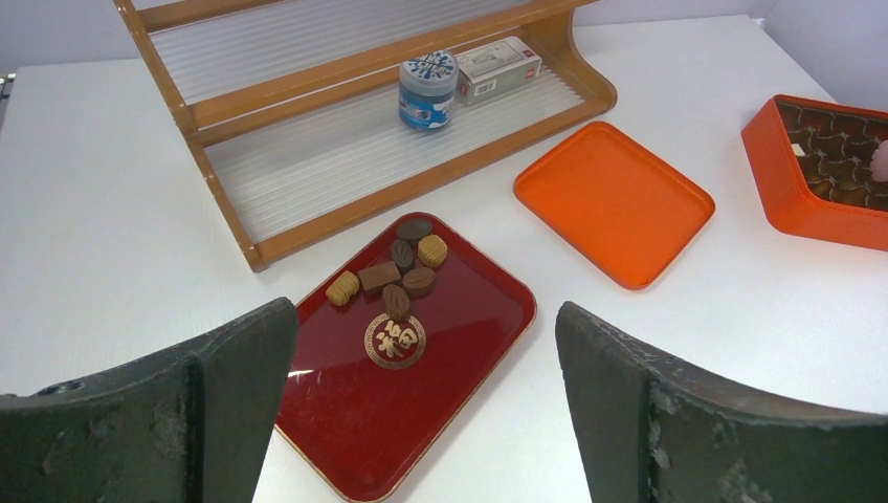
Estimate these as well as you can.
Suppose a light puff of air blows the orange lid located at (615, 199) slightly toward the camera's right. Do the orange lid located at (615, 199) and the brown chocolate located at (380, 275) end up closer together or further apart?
further apart
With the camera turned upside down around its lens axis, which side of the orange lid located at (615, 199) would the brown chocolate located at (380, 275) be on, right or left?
right
